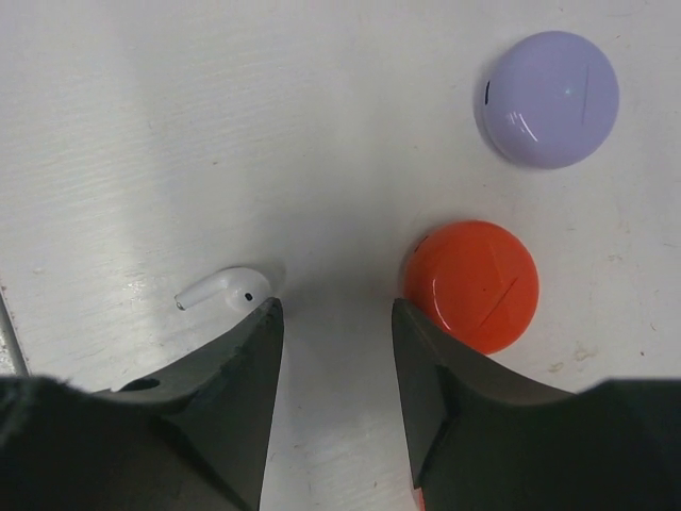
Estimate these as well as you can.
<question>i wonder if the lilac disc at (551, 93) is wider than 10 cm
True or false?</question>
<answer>False</answer>
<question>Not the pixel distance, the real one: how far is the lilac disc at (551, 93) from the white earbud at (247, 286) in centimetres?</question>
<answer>12.9 cm</answer>
